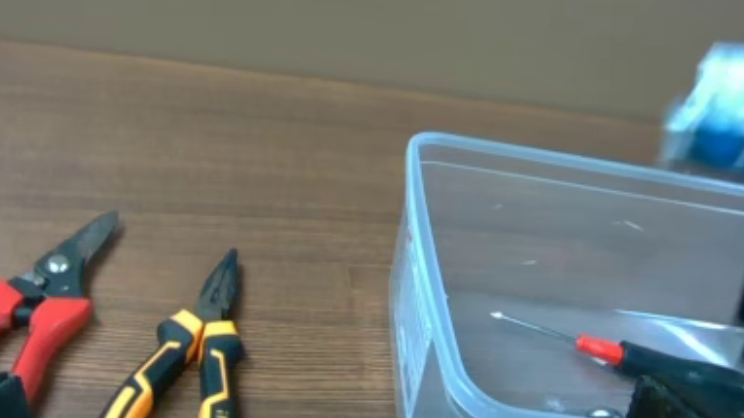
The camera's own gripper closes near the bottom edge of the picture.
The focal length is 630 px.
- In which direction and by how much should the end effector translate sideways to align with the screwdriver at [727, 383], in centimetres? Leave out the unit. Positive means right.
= +21.3
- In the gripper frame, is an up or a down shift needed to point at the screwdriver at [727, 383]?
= down
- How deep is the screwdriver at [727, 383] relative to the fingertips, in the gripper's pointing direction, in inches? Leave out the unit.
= 7.3
